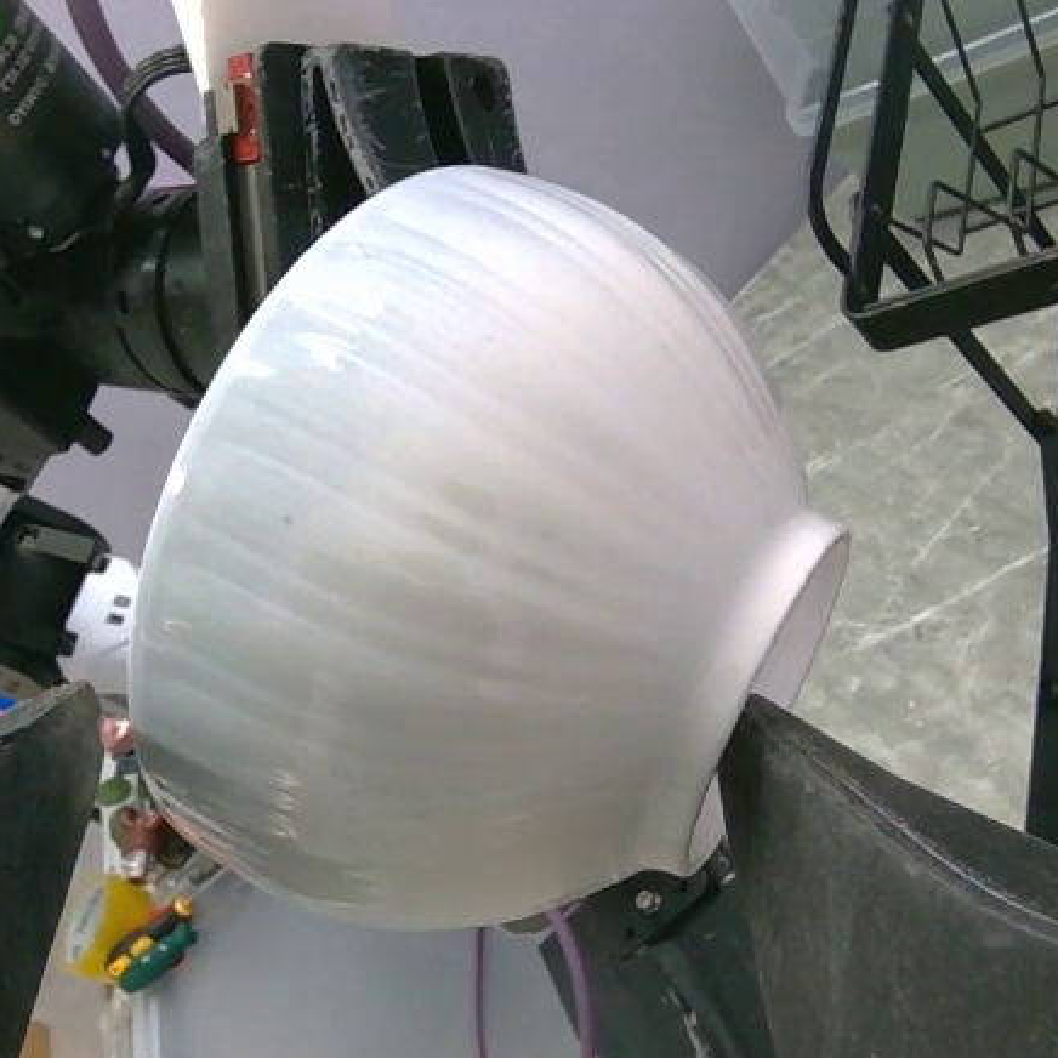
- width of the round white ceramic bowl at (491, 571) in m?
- 0.073 metres
